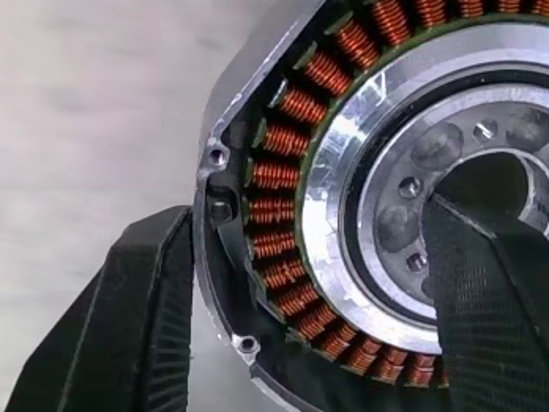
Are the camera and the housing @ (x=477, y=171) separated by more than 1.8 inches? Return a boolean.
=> True
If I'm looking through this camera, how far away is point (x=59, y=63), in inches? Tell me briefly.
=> It's about 5.0 inches away.
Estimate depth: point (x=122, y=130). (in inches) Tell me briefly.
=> Estimated at 4.9 inches.
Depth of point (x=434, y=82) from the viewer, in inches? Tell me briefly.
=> Around 4.0 inches.
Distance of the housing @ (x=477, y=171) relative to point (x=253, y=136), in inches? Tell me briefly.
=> roughly 1.5 inches
